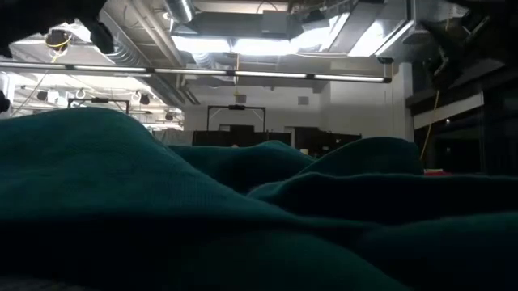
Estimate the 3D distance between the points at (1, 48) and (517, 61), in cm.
73.5
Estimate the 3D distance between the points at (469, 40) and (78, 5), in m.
0.578
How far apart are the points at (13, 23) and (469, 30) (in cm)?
68.3
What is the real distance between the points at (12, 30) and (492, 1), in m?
0.648
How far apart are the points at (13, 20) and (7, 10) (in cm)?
1.3
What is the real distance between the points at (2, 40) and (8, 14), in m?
0.046
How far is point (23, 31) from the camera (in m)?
0.385
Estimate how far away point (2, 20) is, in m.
0.366
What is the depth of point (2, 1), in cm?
36.0
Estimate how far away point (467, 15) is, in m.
0.427
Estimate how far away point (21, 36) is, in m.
0.396
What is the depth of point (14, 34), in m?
0.385
